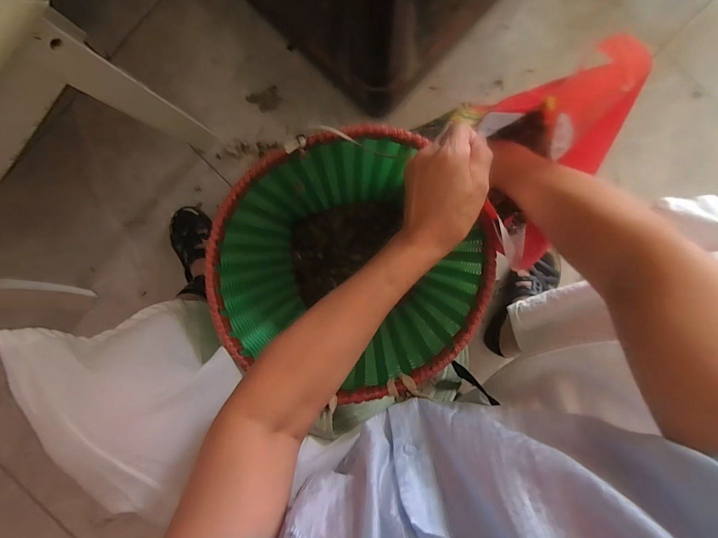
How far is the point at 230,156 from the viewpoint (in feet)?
2.372

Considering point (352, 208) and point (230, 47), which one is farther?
point (230, 47)

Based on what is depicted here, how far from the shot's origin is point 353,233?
0.640m

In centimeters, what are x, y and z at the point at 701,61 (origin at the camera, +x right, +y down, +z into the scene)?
(66.8, -40.5, 68.9)

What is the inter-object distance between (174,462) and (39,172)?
2.528 ft

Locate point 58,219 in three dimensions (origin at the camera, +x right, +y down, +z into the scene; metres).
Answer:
(-0.691, -0.114, 0.813)

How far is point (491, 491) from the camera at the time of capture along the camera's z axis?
7.92 inches

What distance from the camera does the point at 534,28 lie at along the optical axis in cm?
70.7

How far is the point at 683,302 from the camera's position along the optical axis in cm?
20.7

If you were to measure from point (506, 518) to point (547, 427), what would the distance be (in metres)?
0.191

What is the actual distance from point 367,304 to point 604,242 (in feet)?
0.591

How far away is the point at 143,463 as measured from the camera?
296 mm

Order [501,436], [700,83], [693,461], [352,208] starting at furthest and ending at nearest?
[700,83]
[352,208]
[501,436]
[693,461]

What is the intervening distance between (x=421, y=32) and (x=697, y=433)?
2.276ft

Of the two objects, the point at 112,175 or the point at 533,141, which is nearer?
the point at 533,141

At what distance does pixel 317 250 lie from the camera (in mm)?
678

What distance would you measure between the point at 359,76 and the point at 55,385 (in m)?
0.584

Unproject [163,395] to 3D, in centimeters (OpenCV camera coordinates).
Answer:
(-17.6, 11.4, 31.8)

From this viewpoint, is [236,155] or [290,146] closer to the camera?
[290,146]

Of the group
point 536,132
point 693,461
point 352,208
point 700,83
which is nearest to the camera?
point 693,461

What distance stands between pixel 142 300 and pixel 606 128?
2.620 feet

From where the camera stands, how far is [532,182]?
0.338 meters

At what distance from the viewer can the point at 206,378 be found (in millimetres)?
359
